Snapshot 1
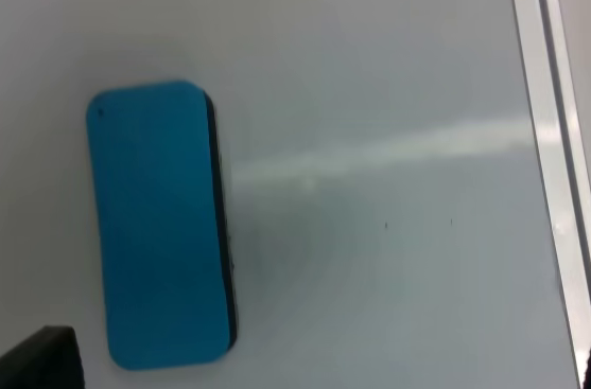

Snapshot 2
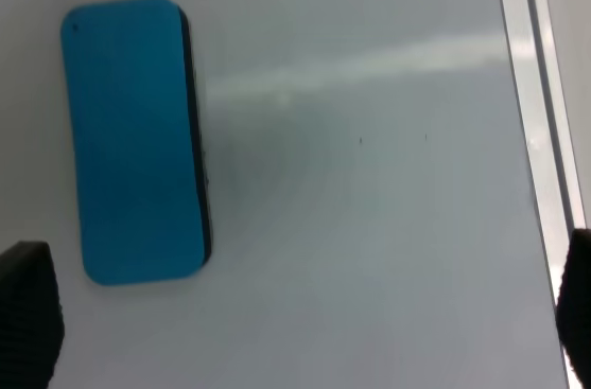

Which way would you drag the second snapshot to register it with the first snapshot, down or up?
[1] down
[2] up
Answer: [1]
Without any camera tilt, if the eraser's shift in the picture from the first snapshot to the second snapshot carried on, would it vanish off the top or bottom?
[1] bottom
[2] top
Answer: [2]
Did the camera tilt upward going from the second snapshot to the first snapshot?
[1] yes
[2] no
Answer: [1]
